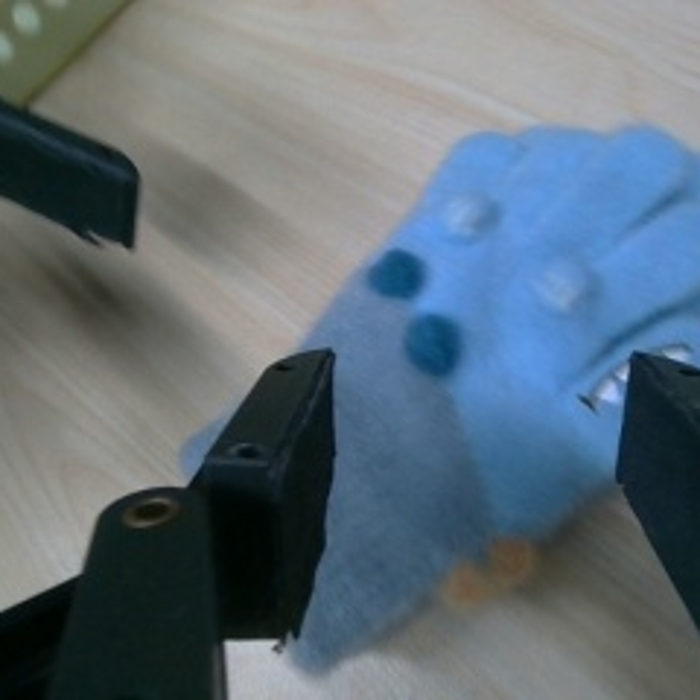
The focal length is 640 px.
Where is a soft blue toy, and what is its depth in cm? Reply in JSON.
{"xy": [570, 258], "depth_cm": 14.4}
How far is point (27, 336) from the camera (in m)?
0.207
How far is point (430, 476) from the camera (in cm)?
13.1
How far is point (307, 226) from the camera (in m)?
0.190
